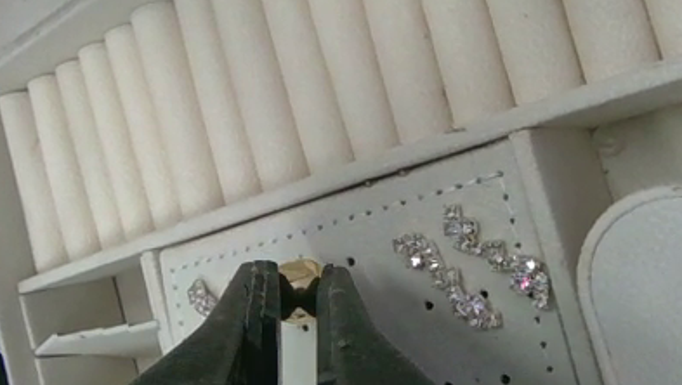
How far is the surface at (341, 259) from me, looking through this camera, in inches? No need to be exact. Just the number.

6

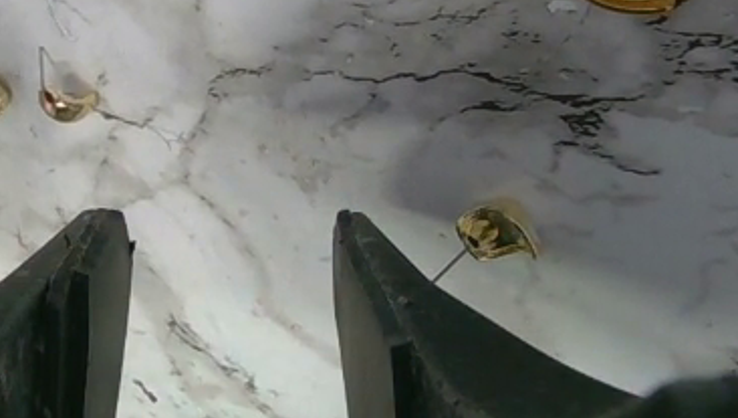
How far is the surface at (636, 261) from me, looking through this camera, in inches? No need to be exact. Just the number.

5

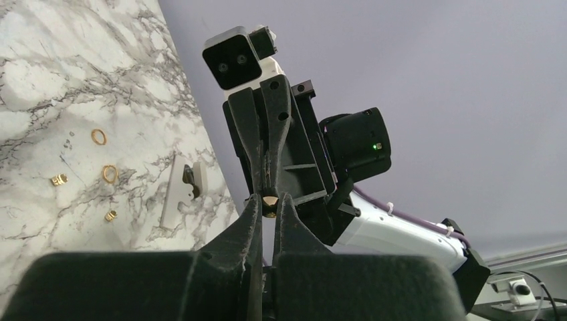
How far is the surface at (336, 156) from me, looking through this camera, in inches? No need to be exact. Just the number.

11

